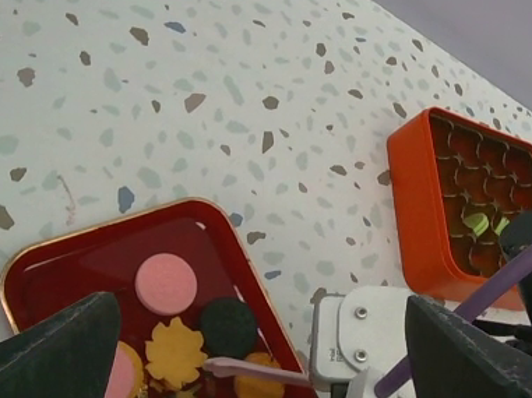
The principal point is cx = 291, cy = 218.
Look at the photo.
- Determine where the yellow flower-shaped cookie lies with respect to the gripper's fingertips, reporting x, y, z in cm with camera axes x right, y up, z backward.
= (-6.9, -6.6, -21.2)
